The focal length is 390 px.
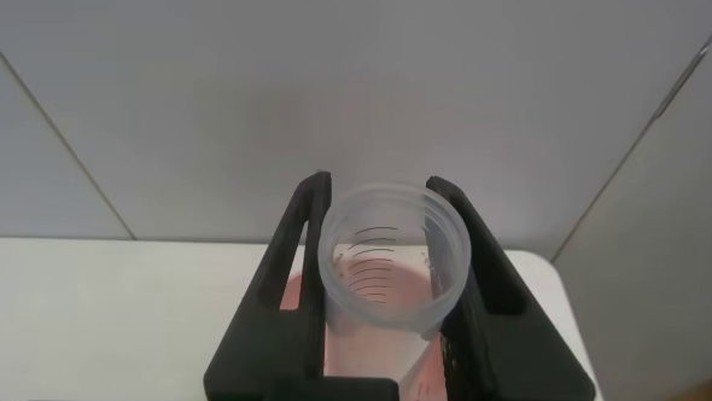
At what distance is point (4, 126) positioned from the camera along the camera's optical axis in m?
0.263

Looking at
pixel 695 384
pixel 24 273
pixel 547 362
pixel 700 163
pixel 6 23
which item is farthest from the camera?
pixel 695 384

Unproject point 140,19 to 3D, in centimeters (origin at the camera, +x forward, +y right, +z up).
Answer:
(20.7, -11.6, 9.7)

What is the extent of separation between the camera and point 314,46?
220 mm

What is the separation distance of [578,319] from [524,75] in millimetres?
370

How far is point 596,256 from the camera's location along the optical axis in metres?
0.378

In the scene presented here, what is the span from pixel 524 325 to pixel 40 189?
37.7cm

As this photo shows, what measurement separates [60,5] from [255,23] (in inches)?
4.02

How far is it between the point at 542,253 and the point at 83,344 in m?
0.401

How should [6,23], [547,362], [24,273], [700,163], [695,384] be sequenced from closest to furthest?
1. [547,362]
2. [6,23]
3. [700,163]
4. [24,273]
5. [695,384]

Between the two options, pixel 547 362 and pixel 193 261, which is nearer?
pixel 547 362

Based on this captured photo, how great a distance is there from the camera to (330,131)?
26.5cm

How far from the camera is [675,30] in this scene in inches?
8.53

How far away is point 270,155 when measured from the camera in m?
0.281

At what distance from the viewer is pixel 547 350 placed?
0.070 meters

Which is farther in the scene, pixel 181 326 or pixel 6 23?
pixel 181 326

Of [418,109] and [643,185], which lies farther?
[643,185]

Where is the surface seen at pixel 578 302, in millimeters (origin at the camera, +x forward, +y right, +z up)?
(447, 252, -116)

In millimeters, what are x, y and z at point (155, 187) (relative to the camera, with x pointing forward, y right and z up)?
(308, -161, 10)

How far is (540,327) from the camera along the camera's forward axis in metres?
0.075

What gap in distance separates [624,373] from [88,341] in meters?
0.744

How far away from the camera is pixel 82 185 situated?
0.309 m

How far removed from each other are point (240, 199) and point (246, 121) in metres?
0.082
